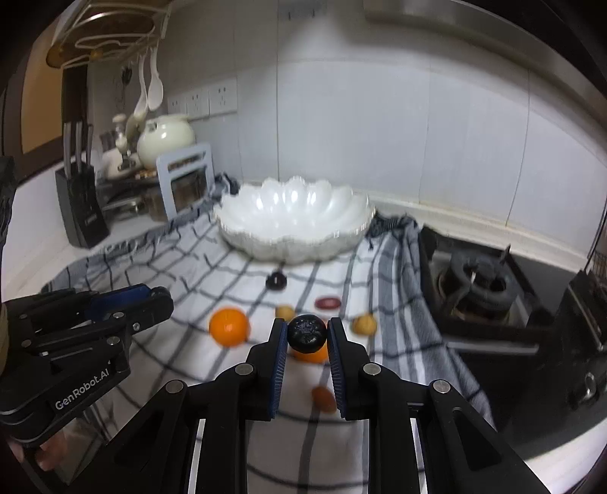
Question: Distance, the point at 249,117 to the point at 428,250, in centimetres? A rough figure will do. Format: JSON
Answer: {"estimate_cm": 49}

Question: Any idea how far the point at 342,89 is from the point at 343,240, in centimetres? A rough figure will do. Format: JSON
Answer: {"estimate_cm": 34}

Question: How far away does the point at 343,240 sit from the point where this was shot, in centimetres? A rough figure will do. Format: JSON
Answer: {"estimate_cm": 32}

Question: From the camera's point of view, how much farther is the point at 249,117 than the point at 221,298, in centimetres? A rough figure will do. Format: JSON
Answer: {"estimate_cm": 19}

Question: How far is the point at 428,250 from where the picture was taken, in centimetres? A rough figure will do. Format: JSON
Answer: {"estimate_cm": 34}

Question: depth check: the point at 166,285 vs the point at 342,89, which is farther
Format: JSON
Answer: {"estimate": "point at 342,89"}

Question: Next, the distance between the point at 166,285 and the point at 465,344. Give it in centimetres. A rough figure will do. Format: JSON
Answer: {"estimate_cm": 42}

